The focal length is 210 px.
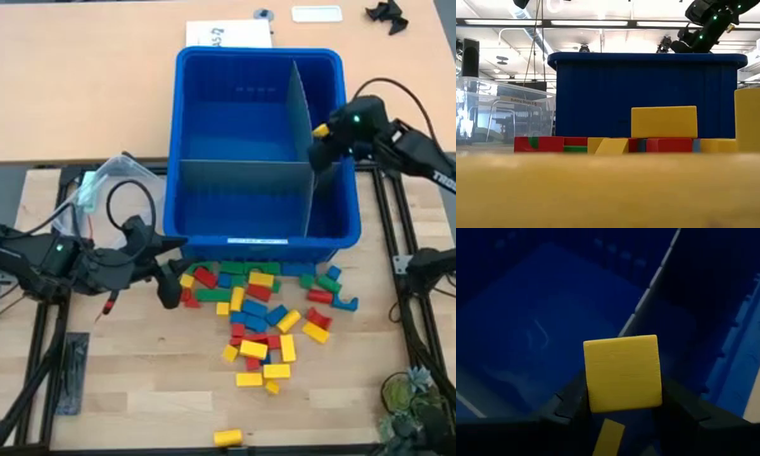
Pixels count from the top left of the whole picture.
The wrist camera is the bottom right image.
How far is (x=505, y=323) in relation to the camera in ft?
1.212

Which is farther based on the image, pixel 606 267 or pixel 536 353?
pixel 606 267

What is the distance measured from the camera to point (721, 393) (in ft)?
0.452

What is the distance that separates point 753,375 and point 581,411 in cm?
13.3

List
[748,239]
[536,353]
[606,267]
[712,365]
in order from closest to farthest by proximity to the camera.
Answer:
[712,365]
[748,239]
[536,353]
[606,267]

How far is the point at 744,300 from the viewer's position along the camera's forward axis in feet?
0.641

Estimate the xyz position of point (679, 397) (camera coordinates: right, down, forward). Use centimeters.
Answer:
(2.5, 2.0, 7.4)

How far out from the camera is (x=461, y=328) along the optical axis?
35.2cm

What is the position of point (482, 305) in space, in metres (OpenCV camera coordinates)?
(-0.239, -0.070, 0.381)

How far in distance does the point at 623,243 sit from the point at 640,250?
1.42 inches

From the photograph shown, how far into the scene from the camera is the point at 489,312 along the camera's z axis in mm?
375

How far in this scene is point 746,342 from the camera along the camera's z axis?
15.9 centimetres

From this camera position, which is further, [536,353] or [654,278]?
[536,353]

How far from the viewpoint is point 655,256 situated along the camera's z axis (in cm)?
35.8

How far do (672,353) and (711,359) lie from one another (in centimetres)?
17.6

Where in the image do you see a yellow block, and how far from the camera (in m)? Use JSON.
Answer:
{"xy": [622, 373], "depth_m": 0.087}

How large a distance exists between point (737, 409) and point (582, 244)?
1.368 ft

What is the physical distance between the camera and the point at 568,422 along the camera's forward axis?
5.7cm
